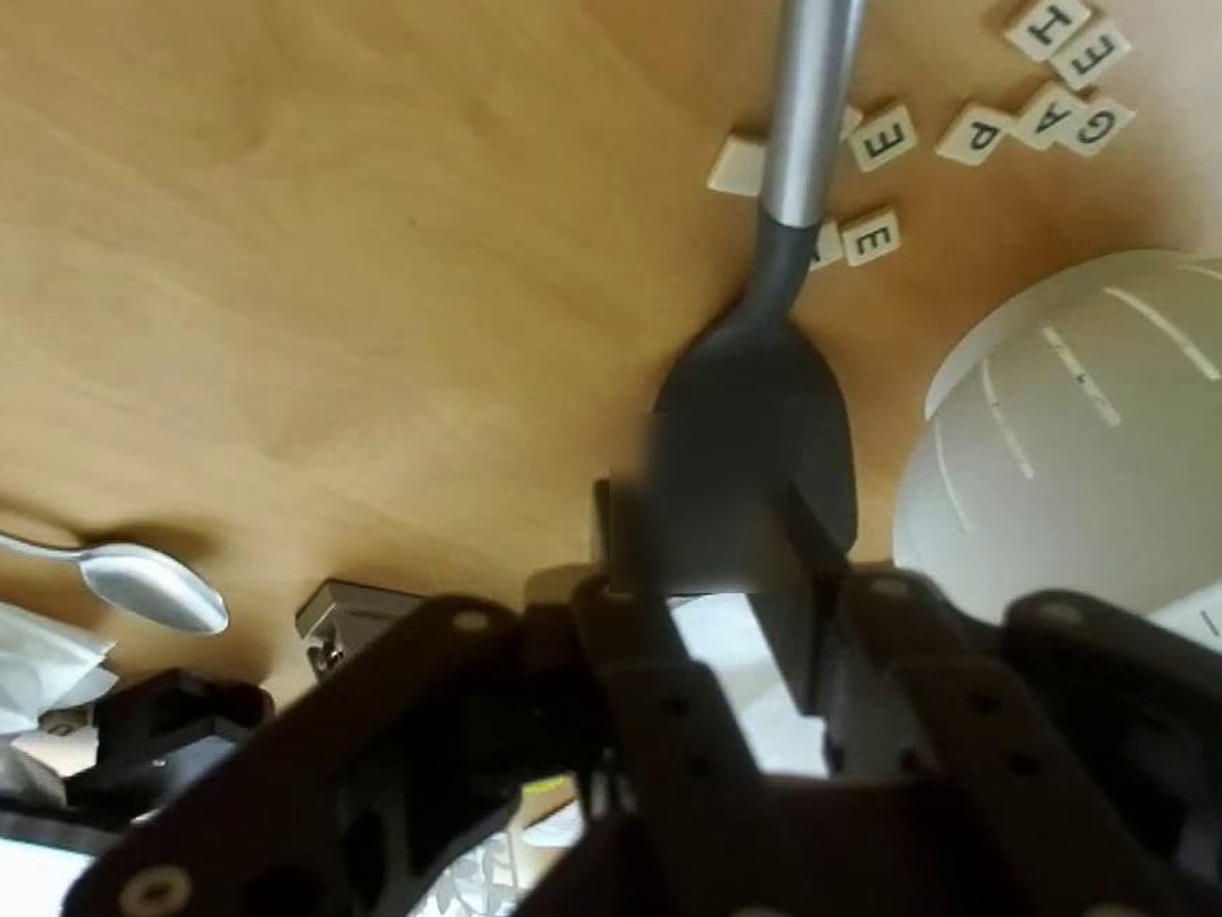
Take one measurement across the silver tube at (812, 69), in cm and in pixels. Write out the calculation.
True span ≈ 2.0 cm
Opposite edges: (776, 66), (849, 74)
Span in pixels = √((849 - 776)² + (74 - 66)²) = 73 px
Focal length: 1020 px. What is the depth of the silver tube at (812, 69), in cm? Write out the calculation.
Depth = focal length × true span / span in pixels = 1020 × 2.0 / 73 = 27.9 cm
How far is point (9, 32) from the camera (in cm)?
25.3
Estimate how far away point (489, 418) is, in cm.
39.2
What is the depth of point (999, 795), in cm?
8.5
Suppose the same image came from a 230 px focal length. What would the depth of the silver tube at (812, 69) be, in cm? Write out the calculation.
Depth = focal length × true span / span in pixels = 230 × 2.0 / 73 = 6.3 cm
